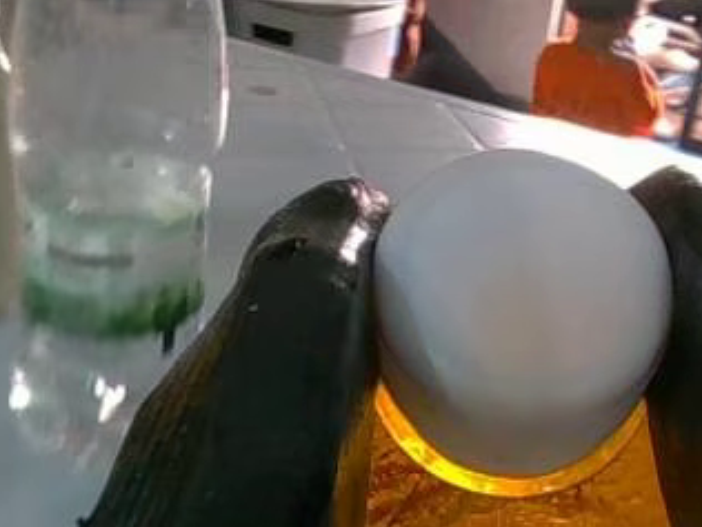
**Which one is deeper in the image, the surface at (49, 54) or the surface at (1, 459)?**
the surface at (1, 459)

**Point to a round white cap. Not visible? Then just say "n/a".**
(523, 339)

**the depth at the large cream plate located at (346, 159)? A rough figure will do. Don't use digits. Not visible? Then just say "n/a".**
n/a

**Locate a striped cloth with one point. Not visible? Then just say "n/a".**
n/a

